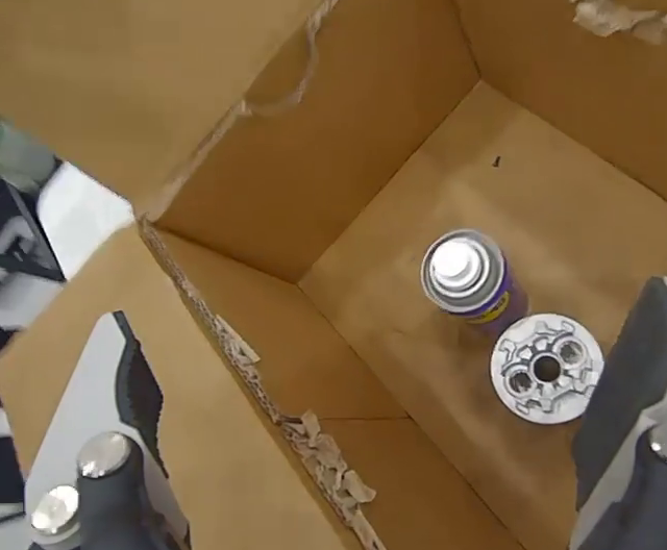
Say whether point <359, 545> is located less than 300 mm from the camera that shot this.
(A) Yes
(B) No
Answer:
A
What's the distance to the shiny-topped little can at pixel <463, 273> from the camera position?
(A) 1236 mm
(B) 266 mm
(C) 123 mm
(D) 573 mm
Answer:
B
Let me know the depth of point <146, 95>.
(A) 140 mm
(B) 283 mm
(C) 402 mm
(D) 199 mm
Answer:
B
Point <146, 95> is how far from point <359, 545>?
(A) 432 mm
(B) 245 mm
Answer:
B
Estimate depth: point <44, 451>.
(A) 43 mm
(B) 93 mm
(C) 20 mm
(D) 9 mm
Answer:
B
the depth at point <486, 193>?
(A) 186 mm
(B) 664 mm
(C) 351 mm
(D) 1256 mm
Answer:
C
What's the depth to point <62, 76>?
(A) 264 mm
(B) 63 mm
(C) 129 mm
Answer:
A
